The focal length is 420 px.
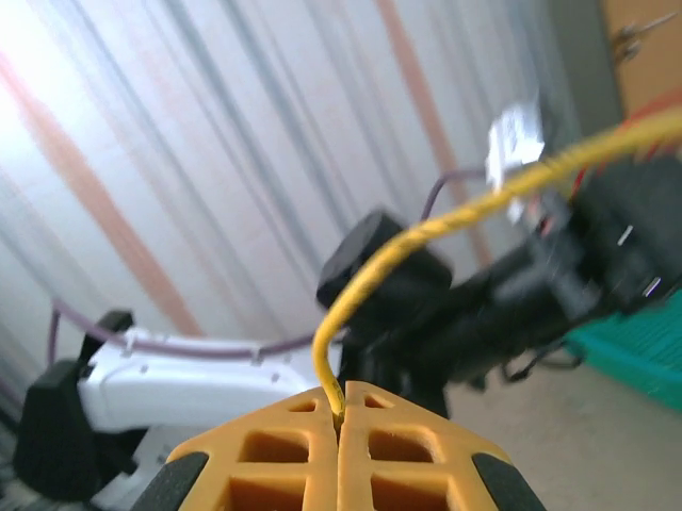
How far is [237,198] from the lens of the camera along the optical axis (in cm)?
64.9

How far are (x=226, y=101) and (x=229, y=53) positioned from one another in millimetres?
67

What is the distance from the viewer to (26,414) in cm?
28.6

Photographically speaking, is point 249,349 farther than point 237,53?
No

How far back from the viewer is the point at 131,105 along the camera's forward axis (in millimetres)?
579

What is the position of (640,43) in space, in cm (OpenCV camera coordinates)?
(104.2, -72.3, 143.5)

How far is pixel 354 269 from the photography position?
9.18 inches

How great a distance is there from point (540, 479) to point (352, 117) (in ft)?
1.88

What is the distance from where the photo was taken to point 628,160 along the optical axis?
0.642 feet

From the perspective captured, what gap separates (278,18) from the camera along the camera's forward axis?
2.029ft

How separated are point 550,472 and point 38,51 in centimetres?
83.4

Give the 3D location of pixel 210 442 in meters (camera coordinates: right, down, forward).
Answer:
(-0.021, 0.030, 0.067)

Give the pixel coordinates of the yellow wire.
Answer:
(456, 217)

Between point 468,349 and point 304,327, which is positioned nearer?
point 468,349

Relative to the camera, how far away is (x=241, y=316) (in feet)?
2.26

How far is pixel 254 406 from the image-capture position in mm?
288

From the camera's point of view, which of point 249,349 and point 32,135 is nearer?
point 249,349

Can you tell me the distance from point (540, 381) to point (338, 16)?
640mm
